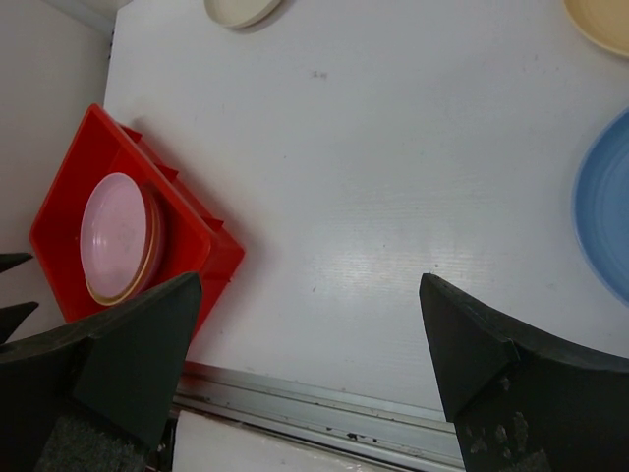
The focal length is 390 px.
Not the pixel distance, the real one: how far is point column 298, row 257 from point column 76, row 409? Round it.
16 inches
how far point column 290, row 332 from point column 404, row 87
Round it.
12 inches
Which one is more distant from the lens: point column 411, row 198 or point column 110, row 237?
point column 110, row 237
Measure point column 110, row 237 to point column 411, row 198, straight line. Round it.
21 inches
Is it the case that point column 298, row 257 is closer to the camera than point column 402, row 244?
no
